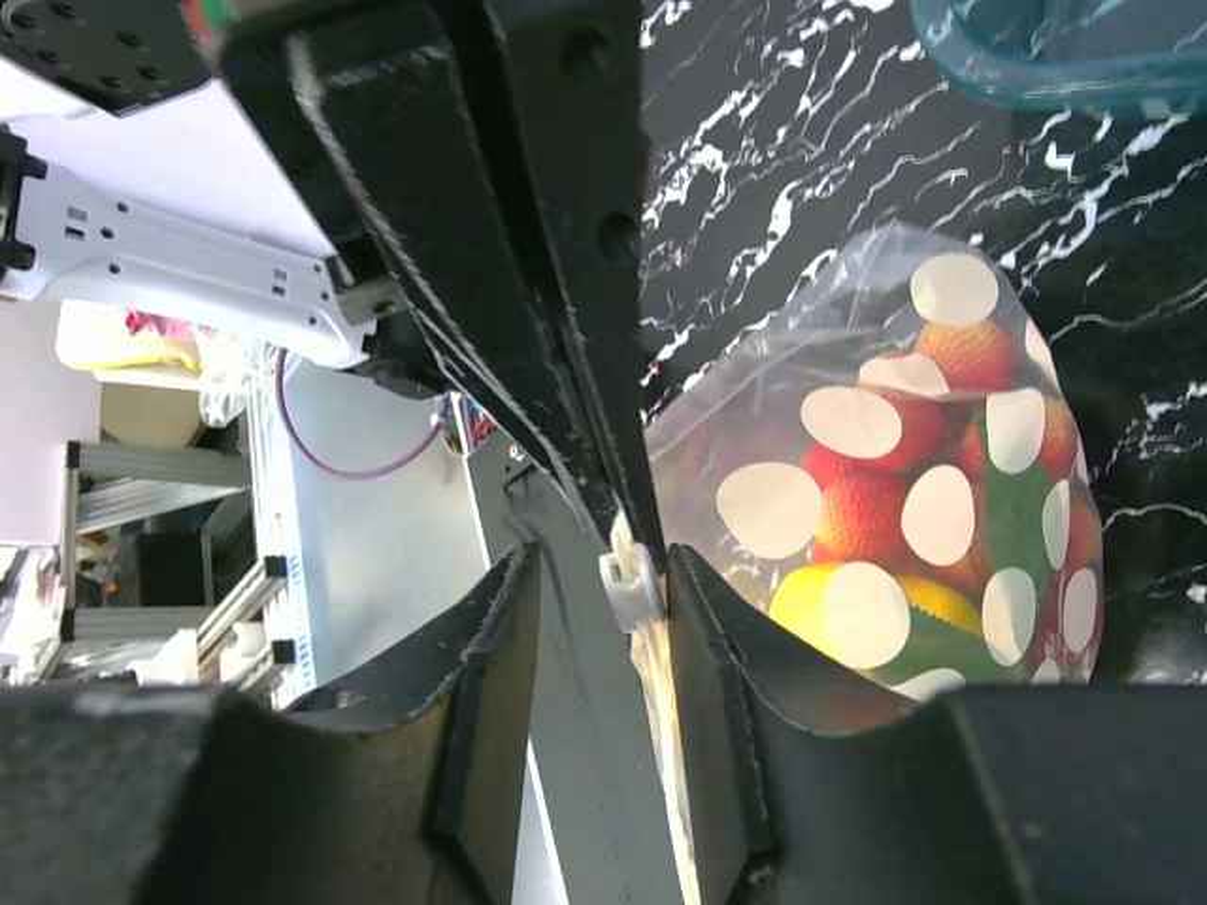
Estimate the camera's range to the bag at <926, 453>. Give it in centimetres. 21.4 cm.
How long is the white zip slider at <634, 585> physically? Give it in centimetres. 2.4 cm.
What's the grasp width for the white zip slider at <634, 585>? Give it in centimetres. 1.1 cm.
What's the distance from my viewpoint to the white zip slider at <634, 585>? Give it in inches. 6.4 in.
